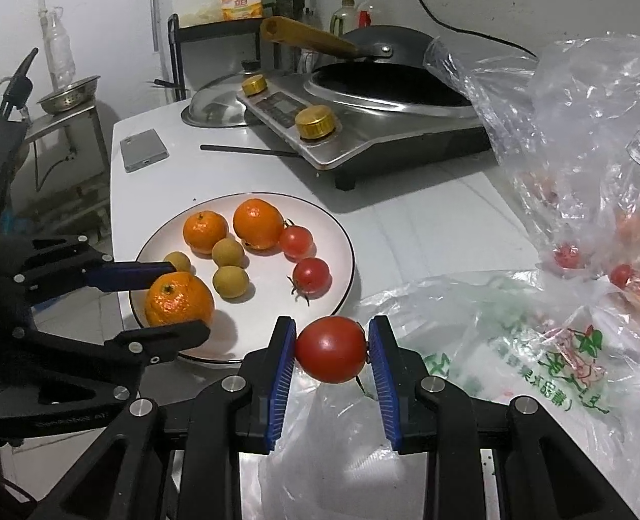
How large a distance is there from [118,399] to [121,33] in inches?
62.06

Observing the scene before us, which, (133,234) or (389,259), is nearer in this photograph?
(389,259)

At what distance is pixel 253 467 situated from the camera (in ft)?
0.492

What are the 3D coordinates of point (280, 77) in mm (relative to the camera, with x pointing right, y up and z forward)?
(-72, 318, 479)

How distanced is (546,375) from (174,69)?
122.7 centimetres

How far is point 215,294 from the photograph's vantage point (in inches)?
9.34

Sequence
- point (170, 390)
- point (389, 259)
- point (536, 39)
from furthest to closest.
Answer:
point (536, 39) > point (389, 259) > point (170, 390)

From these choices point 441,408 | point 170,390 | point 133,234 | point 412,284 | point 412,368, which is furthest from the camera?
point 133,234

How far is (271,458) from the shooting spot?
15.5 cm

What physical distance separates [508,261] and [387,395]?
0.255 meters

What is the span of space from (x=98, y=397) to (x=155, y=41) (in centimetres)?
151.9

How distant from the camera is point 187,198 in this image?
1.154 ft

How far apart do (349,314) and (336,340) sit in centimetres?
11.1

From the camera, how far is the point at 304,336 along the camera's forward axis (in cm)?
11.9

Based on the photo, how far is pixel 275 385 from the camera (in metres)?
0.084

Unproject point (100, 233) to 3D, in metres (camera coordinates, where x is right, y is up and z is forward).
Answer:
(-1.221, 0.130, 1.434)

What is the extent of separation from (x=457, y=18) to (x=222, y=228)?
0.662 m

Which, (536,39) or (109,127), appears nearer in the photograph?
(536,39)

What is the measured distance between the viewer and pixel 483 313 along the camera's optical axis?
0.189 meters

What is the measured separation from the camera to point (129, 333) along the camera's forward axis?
13.1cm

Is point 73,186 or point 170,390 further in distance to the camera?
point 73,186

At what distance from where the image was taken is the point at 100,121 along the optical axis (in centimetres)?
115.1

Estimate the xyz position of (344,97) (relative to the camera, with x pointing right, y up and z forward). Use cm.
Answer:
(2.9, 20.1, 35.3)
